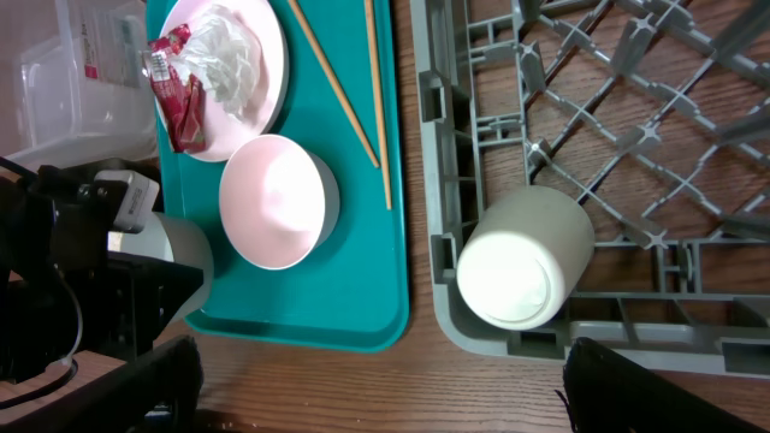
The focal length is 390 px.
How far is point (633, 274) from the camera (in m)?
0.272
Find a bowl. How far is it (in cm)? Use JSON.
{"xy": [279, 193], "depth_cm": 38.8}
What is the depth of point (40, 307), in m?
0.227
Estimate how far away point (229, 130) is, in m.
0.417
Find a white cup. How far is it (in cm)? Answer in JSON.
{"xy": [527, 251], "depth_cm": 19.5}
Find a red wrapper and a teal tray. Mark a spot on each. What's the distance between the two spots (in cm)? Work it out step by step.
Red wrapper: pixel (181, 98), depth ≈ 41.7 cm
Teal tray: pixel (330, 304), depth ≈ 38.3 cm
Offset across the image ≈ 27.0 cm
Depth offset = 41.7 − 38.3 = 3.4 cm
Straight-line distance = √(offset across the image² + depth offset²) = √(27.0² + 3.4²) = 27.2 cm
